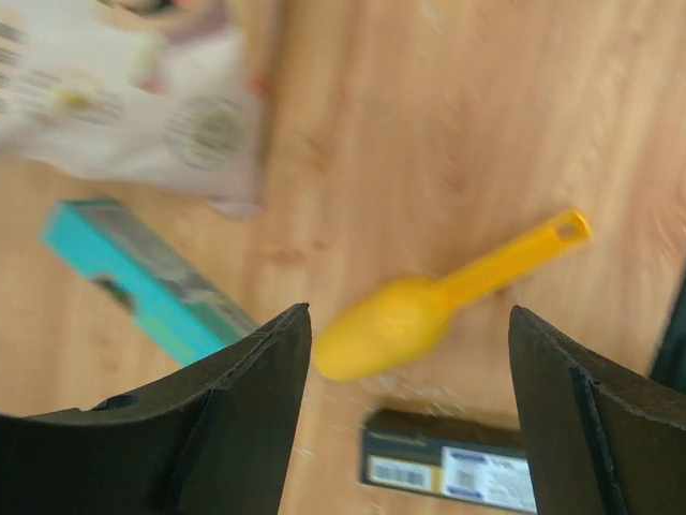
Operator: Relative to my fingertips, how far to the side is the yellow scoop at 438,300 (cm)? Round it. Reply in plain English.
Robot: The sideways correction needed to align the end effector with the yellow scoop at 438,300 is 2 cm to the right.
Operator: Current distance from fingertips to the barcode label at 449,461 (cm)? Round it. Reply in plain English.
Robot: The straight-line distance between the gripper tips and the barcode label at 449,461 is 21 cm.
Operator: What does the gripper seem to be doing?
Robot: Reaching for a scoop
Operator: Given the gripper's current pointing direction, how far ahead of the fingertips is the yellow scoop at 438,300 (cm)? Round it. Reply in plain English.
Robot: Measured along the approach axis, the fingertips are short of the yellow scoop at 438,300 by 10 cm.
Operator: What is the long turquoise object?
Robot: It is a long, narrow box, turquoise with a darker side.
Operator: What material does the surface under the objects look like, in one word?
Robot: Wood
